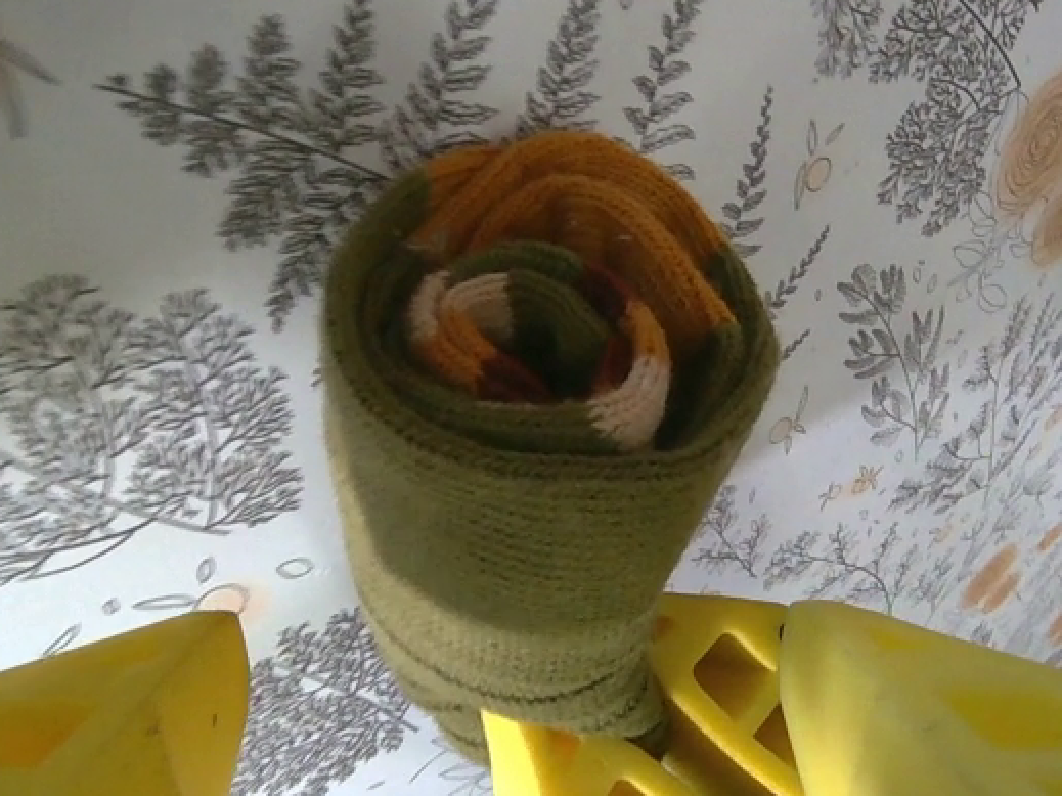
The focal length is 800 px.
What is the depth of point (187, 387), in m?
0.116
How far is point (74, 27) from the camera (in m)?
0.087
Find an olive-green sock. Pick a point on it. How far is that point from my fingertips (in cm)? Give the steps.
Where the fingertips would meet: pixel (515, 646), depth ≈ 9.4 cm
Olive-green sock: pixel (535, 457), depth ≈ 8.9 cm
Forward = object depth − fingertip depth = 8.9 − 9.4 = -0.5 cm
Right of the fingertips ≈ 0.2 cm
Down from the fingertips ≈ -2.3 cm
Straight-line distance = √(forward² + right² + down²) = √((-0.5)² + 0.2² + (-2.3)²) = 2.4 cm
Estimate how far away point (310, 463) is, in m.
0.135
